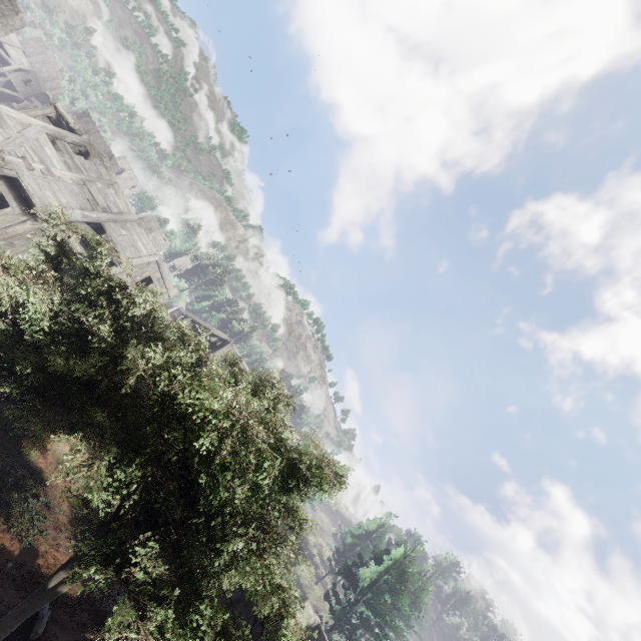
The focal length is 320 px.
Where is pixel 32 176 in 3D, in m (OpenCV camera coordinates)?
(-11.84, -5.91, 13.18)

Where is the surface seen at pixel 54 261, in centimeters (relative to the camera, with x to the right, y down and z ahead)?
(-793, -175, 955)

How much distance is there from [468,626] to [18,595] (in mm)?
96931

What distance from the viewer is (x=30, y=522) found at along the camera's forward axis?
33.3 feet

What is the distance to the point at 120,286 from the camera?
912 centimetres

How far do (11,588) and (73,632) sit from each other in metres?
2.07

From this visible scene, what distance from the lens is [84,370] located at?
7.93 m

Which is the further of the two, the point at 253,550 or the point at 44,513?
the point at 44,513

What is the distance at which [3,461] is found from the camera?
37.1ft

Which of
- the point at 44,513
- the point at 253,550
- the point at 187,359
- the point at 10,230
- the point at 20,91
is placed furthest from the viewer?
the point at 20,91

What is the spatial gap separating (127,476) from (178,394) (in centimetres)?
186

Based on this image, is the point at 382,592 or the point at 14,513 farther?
the point at 382,592

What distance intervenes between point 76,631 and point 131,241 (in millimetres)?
16003

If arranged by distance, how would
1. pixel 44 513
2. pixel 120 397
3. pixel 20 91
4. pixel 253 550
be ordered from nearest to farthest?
pixel 253 550
pixel 120 397
pixel 44 513
pixel 20 91

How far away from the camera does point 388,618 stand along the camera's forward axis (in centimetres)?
2114

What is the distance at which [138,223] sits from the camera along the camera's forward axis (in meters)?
19.4

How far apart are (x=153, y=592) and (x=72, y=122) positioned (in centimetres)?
2238

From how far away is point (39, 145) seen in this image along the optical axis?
14.3 m

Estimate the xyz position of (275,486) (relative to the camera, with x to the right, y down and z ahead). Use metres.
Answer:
(-1.00, 3.70, 7.16)

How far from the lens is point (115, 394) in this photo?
8.77 meters

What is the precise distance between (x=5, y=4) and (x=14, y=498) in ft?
103

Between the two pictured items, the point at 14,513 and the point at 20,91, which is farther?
the point at 20,91

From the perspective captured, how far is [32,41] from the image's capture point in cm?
6600
